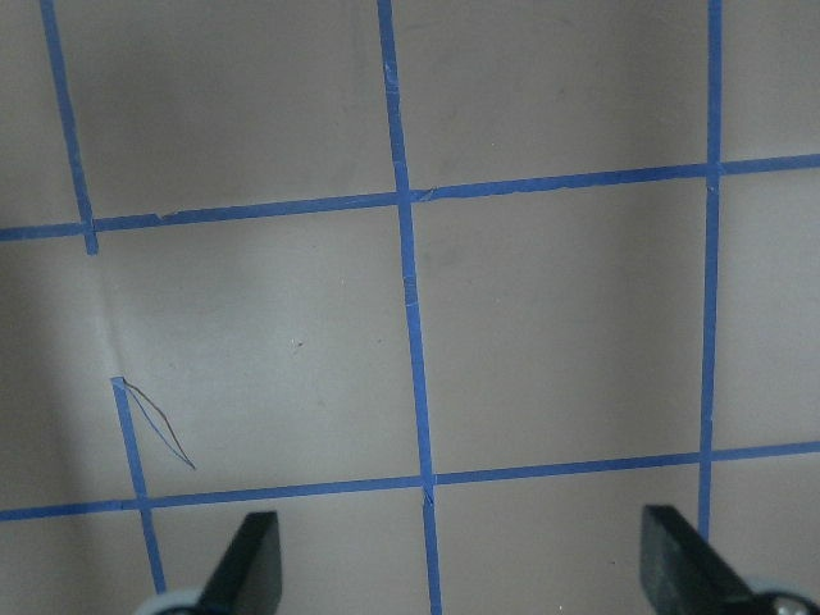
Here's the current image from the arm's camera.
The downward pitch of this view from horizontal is 77 deg.
